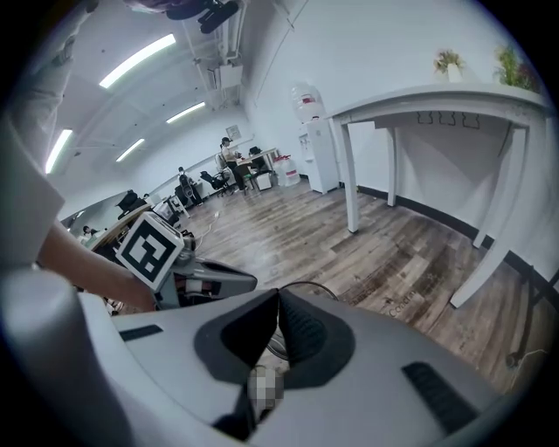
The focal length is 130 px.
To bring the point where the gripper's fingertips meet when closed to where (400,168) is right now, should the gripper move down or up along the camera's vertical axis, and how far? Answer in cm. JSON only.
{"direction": "up", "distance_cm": 47.7}

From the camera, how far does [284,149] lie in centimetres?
272.2

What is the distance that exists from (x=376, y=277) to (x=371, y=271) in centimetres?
4.1

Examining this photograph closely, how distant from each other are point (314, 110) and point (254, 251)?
1620mm

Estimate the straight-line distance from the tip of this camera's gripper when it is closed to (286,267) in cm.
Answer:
75.4

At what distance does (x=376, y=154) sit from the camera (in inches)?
37.03

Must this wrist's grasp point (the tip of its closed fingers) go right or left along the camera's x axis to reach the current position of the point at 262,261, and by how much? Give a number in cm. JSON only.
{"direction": "left", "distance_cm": 14.3}

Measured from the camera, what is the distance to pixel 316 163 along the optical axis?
141.6cm

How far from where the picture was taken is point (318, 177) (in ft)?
5.023

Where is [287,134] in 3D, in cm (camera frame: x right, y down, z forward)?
(9.6, -169.0, 224.6)

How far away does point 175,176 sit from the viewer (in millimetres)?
4142

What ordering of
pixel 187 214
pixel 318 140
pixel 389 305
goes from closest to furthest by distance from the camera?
pixel 389 305 < pixel 318 140 < pixel 187 214

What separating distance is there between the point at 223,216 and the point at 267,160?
293.1 cm

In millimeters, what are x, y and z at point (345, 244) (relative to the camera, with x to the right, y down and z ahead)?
(415, 143, 813)

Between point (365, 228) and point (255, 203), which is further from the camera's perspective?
point (255, 203)

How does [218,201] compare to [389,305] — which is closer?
[389,305]

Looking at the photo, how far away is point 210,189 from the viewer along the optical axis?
483.2 centimetres

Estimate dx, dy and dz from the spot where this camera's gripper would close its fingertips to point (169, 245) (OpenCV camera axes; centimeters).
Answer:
(-11.4, -2.8, 0.8)

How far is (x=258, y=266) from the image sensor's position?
0.907 metres

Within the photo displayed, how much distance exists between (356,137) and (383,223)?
0.848 meters

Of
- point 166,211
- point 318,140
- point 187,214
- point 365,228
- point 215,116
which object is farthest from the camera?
point 215,116

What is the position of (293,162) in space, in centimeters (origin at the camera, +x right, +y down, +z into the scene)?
(18.7, -109.4, 226.8)

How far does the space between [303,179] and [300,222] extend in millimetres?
1529

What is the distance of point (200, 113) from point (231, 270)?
6.056m

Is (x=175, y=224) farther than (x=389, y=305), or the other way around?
(x=175, y=224)

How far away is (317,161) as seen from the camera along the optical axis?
55.38 inches

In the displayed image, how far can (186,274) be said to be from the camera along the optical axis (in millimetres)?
133
